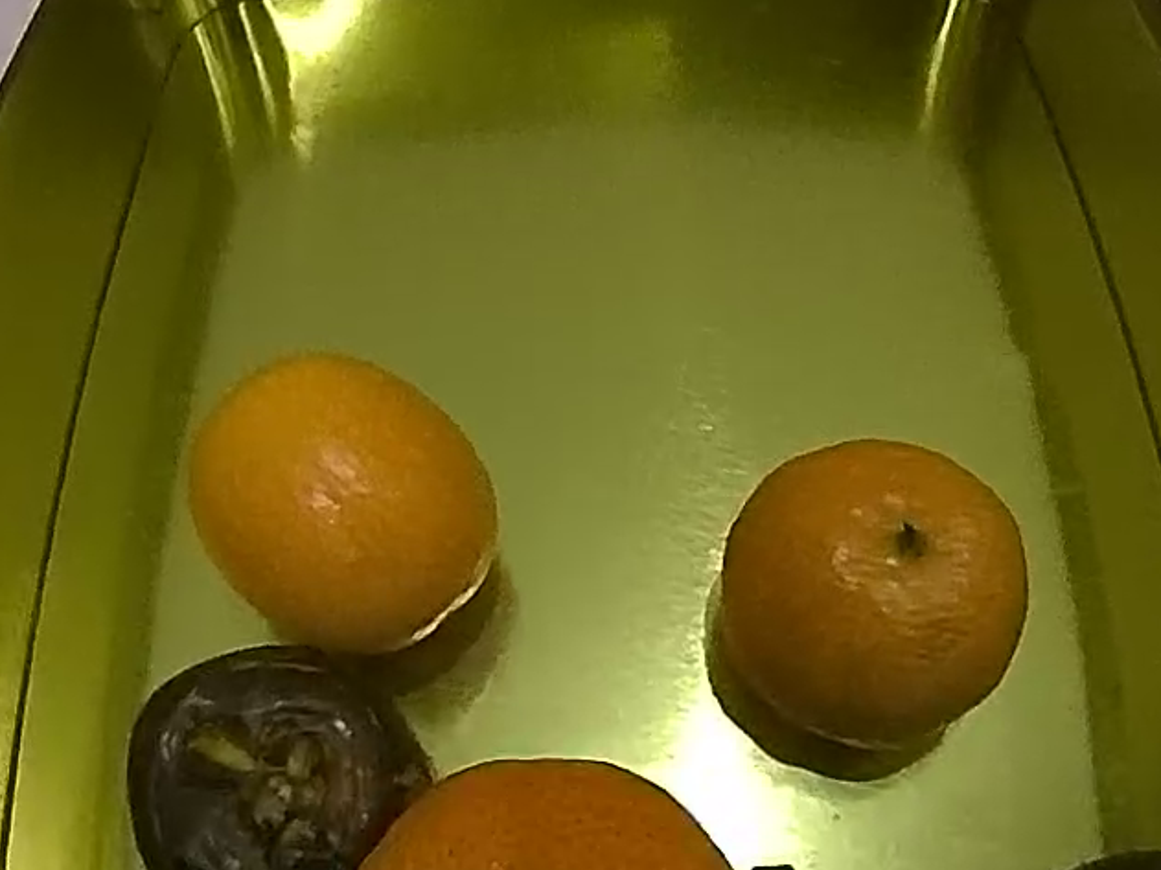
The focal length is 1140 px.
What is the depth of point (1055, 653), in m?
0.150
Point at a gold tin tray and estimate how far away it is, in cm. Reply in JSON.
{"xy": [701, 129], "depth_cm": 19.0}
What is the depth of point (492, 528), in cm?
14.2
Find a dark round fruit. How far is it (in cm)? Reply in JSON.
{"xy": [262, 767], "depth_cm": 12.7}
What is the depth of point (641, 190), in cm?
18.5
